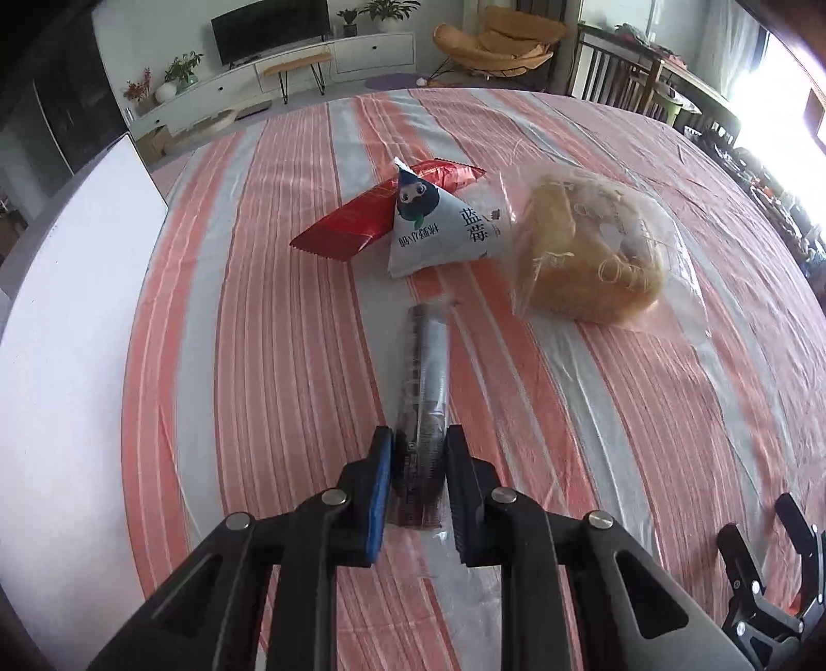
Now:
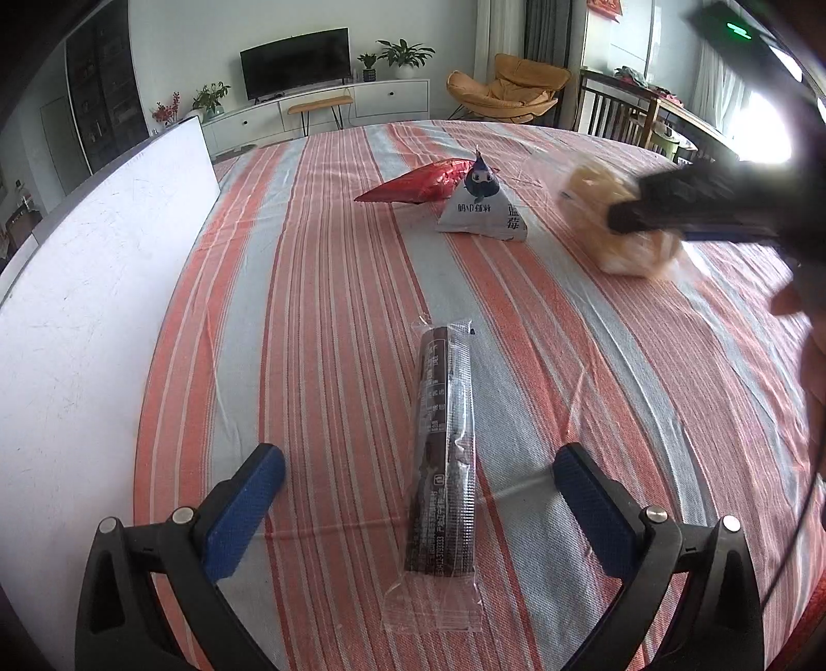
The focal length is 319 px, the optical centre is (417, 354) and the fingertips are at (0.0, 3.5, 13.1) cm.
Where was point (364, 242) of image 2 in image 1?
[312, 299]
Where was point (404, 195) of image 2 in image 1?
[345, 238]
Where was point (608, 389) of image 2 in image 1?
[580, 503]
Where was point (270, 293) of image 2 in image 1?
[214, 378]
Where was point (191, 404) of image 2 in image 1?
[165, 507]
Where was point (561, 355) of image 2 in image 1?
[533, 464]
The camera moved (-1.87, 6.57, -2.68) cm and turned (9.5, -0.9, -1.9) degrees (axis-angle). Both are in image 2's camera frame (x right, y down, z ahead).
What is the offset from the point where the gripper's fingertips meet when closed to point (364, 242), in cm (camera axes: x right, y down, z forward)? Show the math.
In image 1: (312, 299)
Lens distortion: small
With the camera's turn undone = (312, 299) rotated by (-9.5, 0.9, 1.9) degrees = (320, 349)
Disparity in y = 349 - 242 = 107 px
Pixels from centre = 349 - 354 = -5 px
Depth = (focal length * move down - pixels from centre * move ahead) / disparity = (319 * 6.57 - (-5) * (-2.68)) / 107 = (2095.83 - 13.4) / 107 = 2082.43 / 107 = 19.5 cm
Right of the camera ~ -3.4 cm
Down from the camera ~ -7.2 cm
Offset = (right, down, depth) - fingertips = (-3.4, -7.2, 19.5) - (0.0, 3.5, 13.1) = (-3.4, -10.7, 6.4) cm
Would the fingertips close on that exact spot? no
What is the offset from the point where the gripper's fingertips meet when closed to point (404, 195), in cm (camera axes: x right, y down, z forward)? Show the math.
In image 1: (345, 238)
Lens distortion: too large to triangulate
Depth by eye ~ 18.0 cm
Right of the camera ~ -0.8 cm
Down from the camera ~ -9.8 cm
Offset = (right, down, depth) - fingertips = (-0.8, -9.8, 18.0) - (0.0, 3.5, 13.1) = (-0.8, -13.3, 4.9) cm
Would the fingertips close on that exact spot? no
